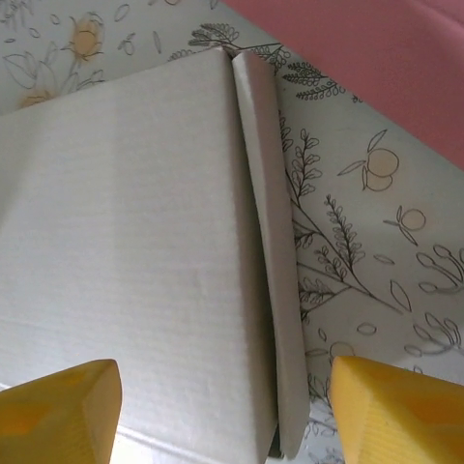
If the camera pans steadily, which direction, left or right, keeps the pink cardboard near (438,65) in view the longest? Right
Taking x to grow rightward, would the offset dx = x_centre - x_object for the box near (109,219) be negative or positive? Positive
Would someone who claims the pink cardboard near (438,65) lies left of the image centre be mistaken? Yes
